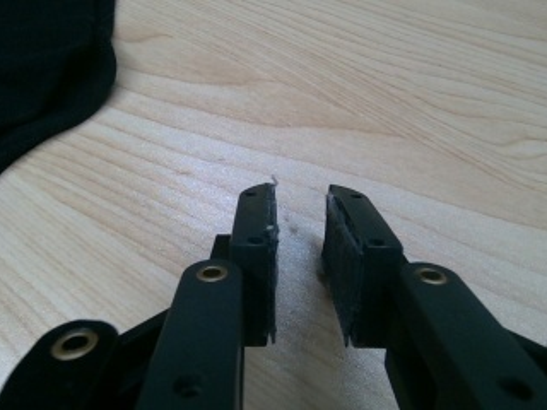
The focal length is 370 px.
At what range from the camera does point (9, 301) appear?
0.333 ft

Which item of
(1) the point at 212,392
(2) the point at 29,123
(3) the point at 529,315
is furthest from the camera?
(2) the point at 29,123

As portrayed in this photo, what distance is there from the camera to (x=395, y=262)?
7.2cm

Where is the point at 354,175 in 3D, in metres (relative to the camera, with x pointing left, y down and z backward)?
(-0.027, -0.010, -0.126)

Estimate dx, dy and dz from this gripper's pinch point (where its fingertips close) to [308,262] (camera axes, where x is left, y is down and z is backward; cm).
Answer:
(-0.3, 0.8, 0.3)

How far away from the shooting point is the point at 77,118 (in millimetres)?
135

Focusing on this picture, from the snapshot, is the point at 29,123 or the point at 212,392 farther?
the point at 29,123

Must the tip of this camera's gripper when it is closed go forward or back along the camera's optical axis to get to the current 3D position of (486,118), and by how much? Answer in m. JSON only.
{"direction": "forward", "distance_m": 0.028}

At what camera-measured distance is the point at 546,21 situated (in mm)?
173

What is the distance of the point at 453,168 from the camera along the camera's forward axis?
0.421 ft

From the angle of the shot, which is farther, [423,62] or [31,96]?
[423,62]

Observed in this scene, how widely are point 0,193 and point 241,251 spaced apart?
96 millimetres

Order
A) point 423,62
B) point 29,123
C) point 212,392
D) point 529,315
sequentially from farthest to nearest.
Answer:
point 423,62 > point 29,123 > point 529,315 > point 212,392

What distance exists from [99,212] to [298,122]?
75 mm

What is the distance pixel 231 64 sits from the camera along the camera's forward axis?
153mm

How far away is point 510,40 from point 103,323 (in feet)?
0.636

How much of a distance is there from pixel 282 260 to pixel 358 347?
37 mm

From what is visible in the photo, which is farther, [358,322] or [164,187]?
[164,187]

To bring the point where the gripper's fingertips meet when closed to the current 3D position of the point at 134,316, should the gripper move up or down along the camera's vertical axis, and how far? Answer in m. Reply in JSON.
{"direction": "down", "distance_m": 0.022}

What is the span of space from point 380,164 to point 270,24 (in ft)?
0.285

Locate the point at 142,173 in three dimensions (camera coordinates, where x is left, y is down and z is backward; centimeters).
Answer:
(4.4, -1.1, -12.5)

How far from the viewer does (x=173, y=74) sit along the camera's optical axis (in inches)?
5.89

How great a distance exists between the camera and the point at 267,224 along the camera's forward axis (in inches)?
3.14

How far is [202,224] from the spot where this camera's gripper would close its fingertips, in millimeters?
30

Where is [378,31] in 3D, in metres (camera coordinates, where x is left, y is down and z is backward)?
(-0.047, -0.078, -0.166)

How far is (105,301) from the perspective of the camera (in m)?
0.102
